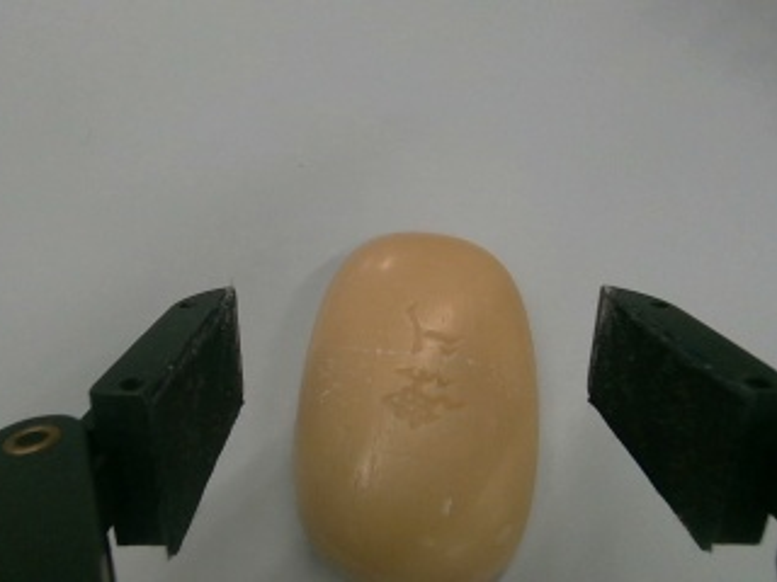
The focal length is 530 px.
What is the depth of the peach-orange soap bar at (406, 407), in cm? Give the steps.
Physical size: about 5.6 cm
Opposite edges: (299, 407), (535, 407)
Size in the image = 535 - 299 = 236 px
Distance = focal length * physical size / size in the image = 530 * 5.6 / 236 = 12.6 cm
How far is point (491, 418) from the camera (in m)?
0.121
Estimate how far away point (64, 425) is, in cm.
6.8
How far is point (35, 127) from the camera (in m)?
0.198
